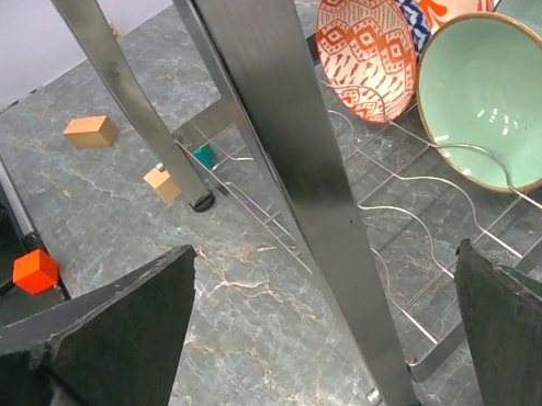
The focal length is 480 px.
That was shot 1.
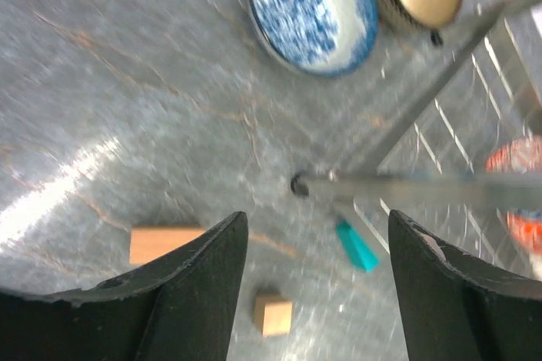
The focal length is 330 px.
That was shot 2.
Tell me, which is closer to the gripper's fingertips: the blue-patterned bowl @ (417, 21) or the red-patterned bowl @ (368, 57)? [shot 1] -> The blue-patterned bowl.
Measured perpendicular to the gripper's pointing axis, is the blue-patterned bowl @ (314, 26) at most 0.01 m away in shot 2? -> No.
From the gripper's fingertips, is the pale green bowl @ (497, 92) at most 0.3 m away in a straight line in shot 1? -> Yes.
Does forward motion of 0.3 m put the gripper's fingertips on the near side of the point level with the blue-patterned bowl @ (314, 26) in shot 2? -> No.
